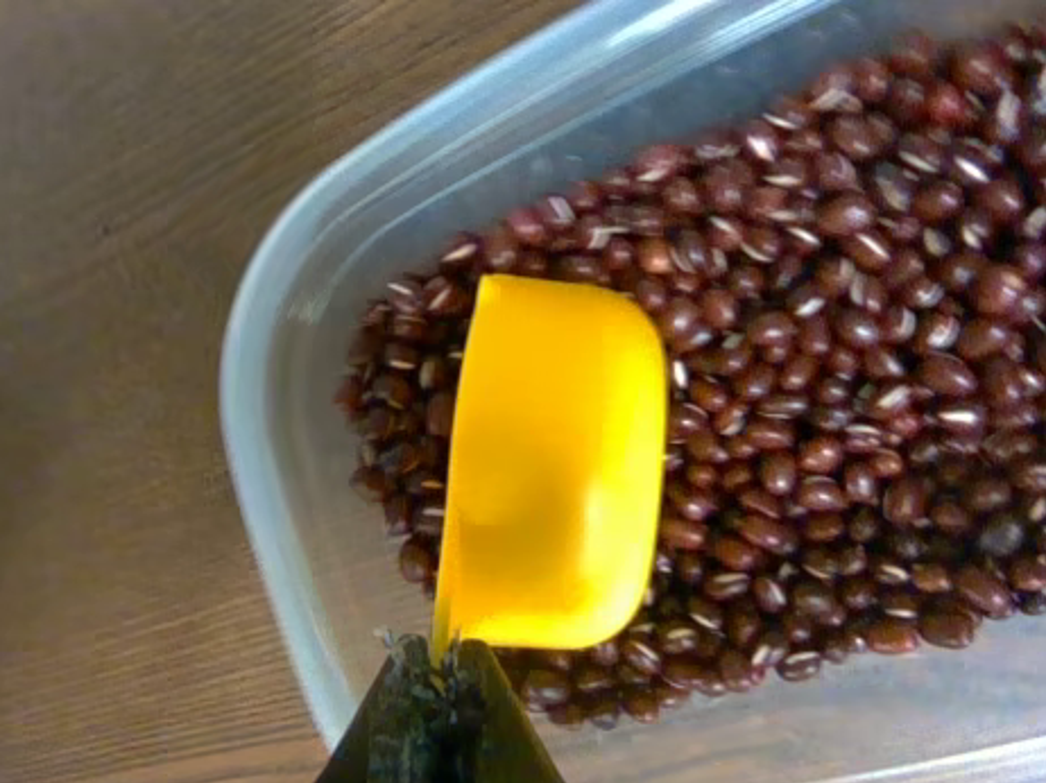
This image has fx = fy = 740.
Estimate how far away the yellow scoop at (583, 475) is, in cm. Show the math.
True size ≈ 3.2 cm
Endpoints: (451, 462), (659, 483)
Size in pixels = √((659 − 451)² + (483 − 462)²) = 209 px
Distance from the camera = focal length × true size / size in pixels = 740 × 3.2 / 209 = 11.3 cm
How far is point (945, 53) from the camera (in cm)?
11.6
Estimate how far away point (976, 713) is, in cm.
14.8
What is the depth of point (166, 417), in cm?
21.0
